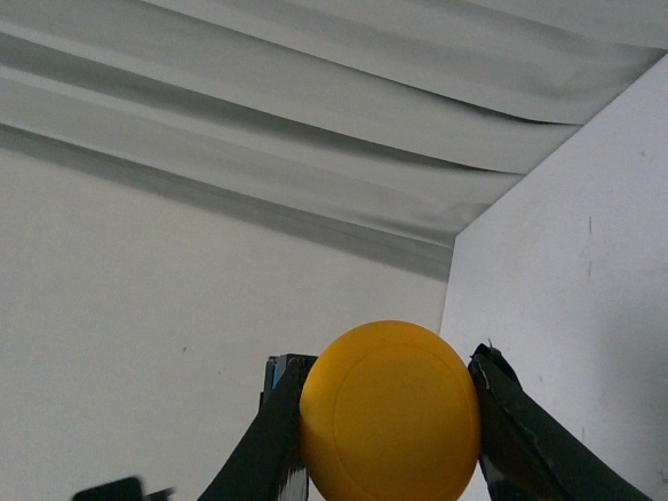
(1) what's the real distance the spot at pixel (372,177) to the spot at pixel (227,78)
Tell me briefly.
Solution: Straight line: 25.9 centimetres.
(2) Straight-line distance, the spot at pixel (316,162) to the round yellow cap near (389,443)? Tell me briefly.
Solution: Approximately 62.2 centimetres.
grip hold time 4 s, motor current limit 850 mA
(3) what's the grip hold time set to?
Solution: The grip hold time is 4 s.
(4) The spot at pixel (372,177) is how far from the camera? Tell me briefly.
Solution: Estimated at 69.2 centimetres.
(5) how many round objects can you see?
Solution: There is one round object.
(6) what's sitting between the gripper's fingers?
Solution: A round orange object is between the fingers.
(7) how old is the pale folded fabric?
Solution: Can't tell from the photo.
(8) Please compare the spot at pixel (292,252) and the round yellow cap near (389,443) and say which is nearer to the camera. Tell me briefly.
Solution: Should be the round yellow cap near (389,443).
